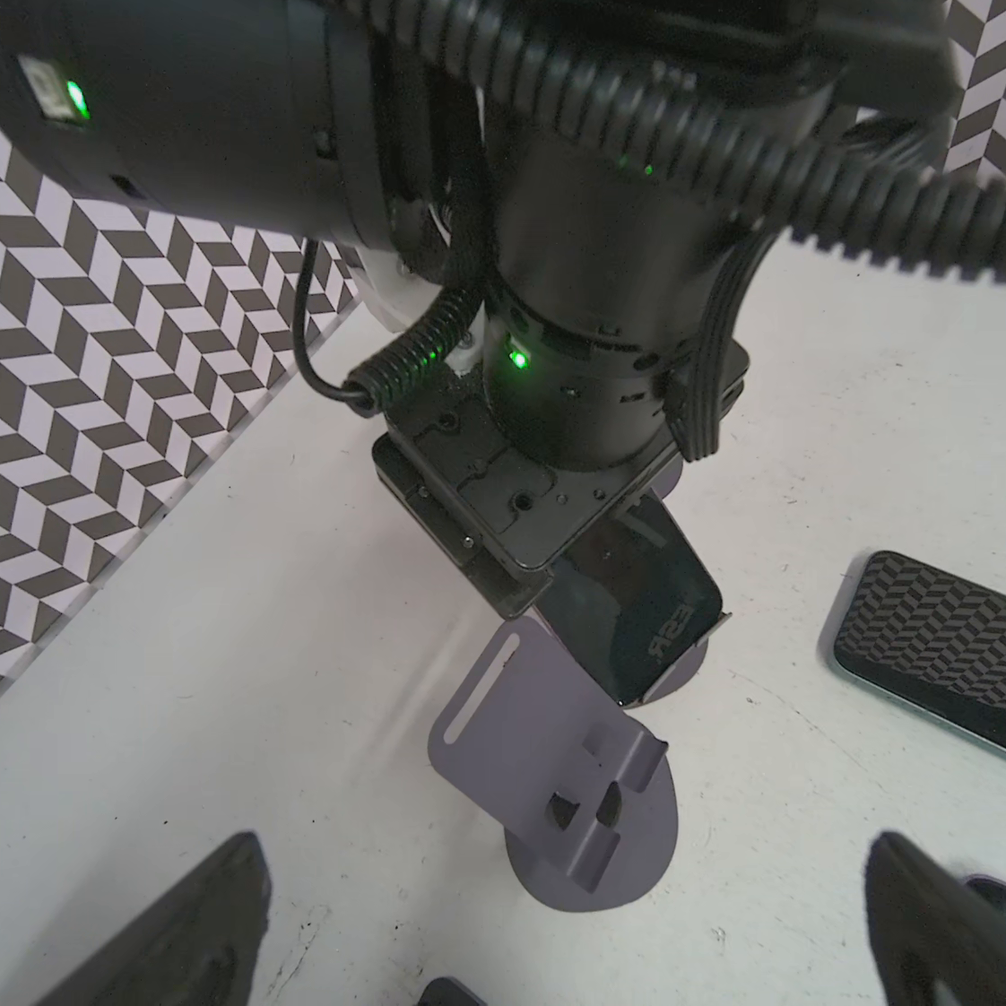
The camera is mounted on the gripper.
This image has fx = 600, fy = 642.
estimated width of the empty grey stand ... 0.06 m
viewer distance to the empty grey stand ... 0.23 m
